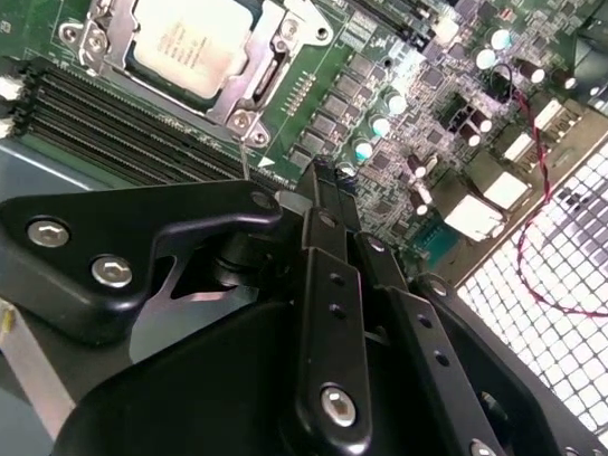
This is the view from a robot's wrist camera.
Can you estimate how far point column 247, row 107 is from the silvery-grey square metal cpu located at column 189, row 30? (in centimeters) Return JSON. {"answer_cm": 4.1}
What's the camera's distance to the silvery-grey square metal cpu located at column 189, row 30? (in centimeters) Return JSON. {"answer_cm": 18.0}
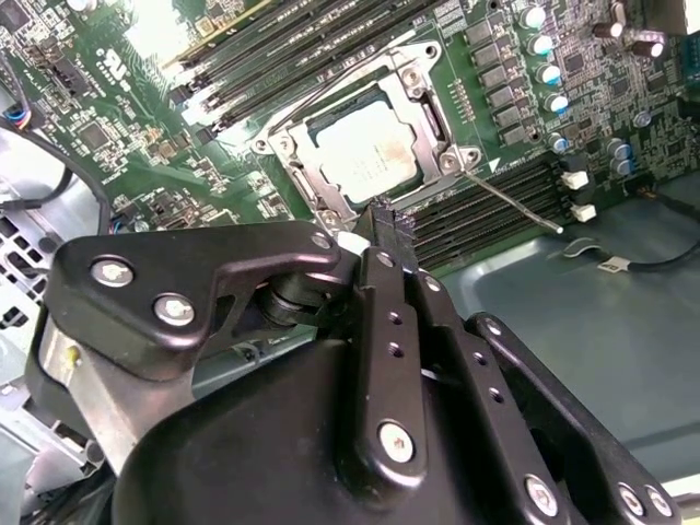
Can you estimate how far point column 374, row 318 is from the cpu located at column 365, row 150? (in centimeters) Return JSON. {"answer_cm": 14.3}
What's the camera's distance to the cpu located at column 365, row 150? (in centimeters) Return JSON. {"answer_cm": 21.5}
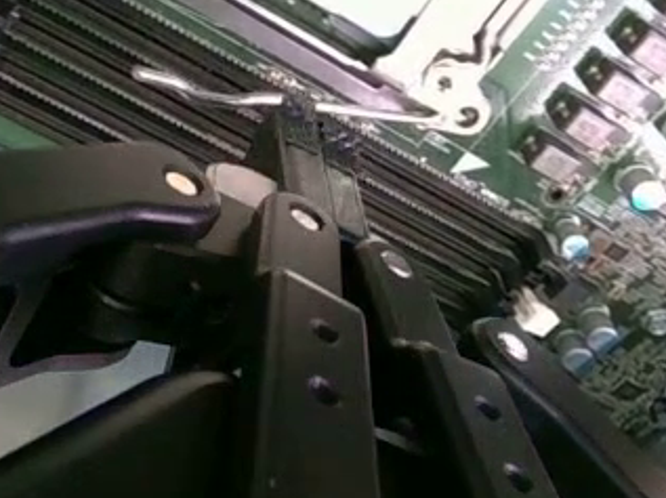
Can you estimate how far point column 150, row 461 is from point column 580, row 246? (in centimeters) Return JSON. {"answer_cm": 15.3}
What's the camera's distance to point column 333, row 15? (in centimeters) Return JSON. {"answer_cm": 17.0}
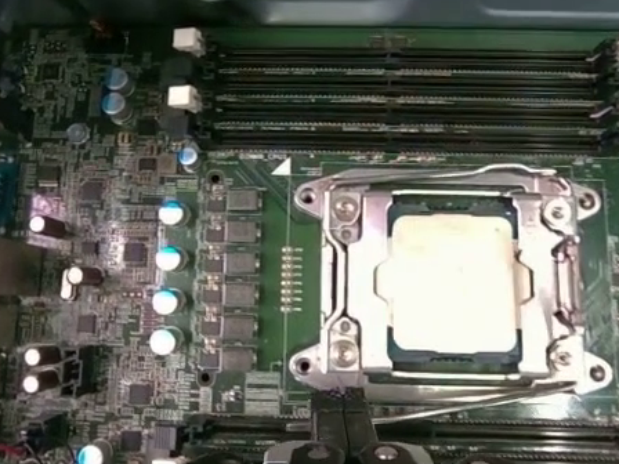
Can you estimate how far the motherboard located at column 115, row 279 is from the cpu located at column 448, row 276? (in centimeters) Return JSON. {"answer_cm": 10.9}
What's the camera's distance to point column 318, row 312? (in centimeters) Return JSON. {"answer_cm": 18.1}
